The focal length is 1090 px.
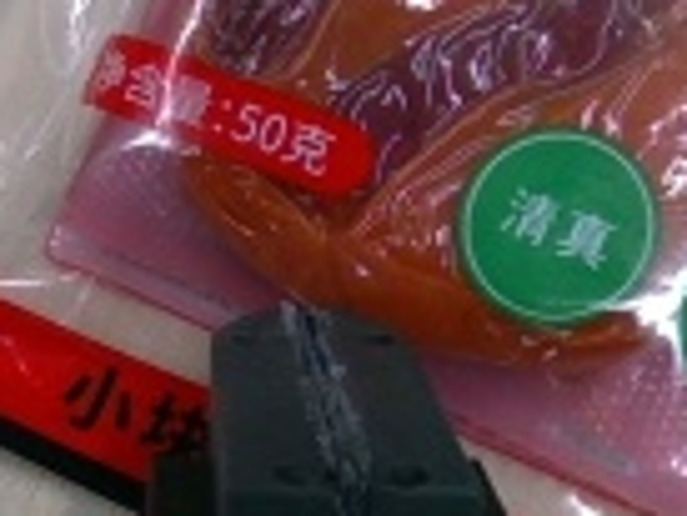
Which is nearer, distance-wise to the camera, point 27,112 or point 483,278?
point 483,278

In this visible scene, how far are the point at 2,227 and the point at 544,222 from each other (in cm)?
5.8

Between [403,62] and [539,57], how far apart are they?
0.01 m

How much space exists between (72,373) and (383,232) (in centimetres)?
3.4

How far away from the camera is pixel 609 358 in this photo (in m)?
0.10

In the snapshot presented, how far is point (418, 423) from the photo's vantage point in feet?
0.26

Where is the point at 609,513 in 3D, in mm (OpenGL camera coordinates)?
(27, -26, -113)

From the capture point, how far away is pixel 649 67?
0.352 feet

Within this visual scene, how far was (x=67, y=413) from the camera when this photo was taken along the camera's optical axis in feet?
0.35

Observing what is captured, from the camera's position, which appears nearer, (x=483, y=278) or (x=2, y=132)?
(x=483, y=278)

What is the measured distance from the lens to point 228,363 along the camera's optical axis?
0.292 feet

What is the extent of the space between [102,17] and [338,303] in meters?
0.06

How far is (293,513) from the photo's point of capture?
0.07 m

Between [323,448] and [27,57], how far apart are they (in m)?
0.07

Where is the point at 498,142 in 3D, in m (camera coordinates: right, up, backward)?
(0.014, 0.010, -0.103)

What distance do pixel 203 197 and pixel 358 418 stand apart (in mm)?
33

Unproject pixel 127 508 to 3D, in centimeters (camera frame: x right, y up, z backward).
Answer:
(-2.2, -2.6, -10.8)

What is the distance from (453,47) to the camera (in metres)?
0.10

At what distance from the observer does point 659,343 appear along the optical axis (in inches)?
4.13

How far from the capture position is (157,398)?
4.09 inches
